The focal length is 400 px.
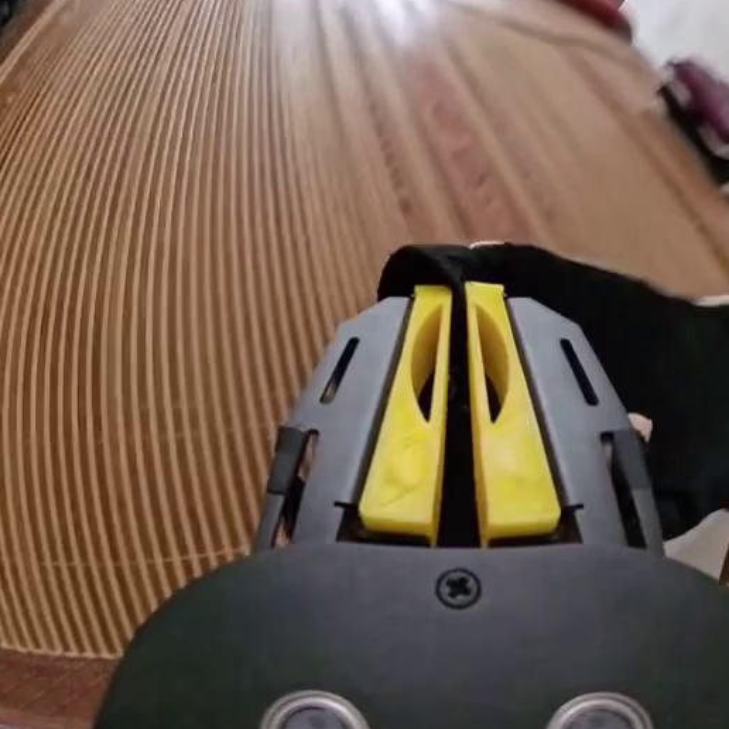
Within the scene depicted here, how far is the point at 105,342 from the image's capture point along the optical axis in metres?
0.348

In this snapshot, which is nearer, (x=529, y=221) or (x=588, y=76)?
(x=529, y=221)

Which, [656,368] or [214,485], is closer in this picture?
[214,485]

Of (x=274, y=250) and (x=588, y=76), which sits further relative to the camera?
(x=588, y=76)

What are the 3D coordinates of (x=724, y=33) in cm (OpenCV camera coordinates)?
(335.5, -310.9, 184.5)

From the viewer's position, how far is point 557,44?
3.285ft

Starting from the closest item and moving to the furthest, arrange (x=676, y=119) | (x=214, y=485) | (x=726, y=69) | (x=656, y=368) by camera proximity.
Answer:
(x=214, y=485), (x=656, y=368), (x=676, y=119), (x=726, y=69)

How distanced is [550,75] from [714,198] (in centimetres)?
67.5

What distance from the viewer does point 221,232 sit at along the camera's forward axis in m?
0.426

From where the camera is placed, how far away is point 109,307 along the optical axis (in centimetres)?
36.0

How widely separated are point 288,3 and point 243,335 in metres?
0.779

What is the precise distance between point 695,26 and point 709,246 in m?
4.085

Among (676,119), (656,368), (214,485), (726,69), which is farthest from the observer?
(726,69)

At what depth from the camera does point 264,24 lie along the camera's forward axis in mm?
590

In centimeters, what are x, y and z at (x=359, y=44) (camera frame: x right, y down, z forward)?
(-4.3, -63.7, 64.8)

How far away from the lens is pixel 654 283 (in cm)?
61.1

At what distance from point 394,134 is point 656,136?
0.997m

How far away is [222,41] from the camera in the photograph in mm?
543

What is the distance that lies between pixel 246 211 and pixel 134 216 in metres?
0.131

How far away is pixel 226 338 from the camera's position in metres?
0.388

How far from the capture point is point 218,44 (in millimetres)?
538

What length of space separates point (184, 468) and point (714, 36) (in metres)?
5.021

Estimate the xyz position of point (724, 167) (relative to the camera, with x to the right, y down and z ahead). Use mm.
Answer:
(1166, -610, 838)
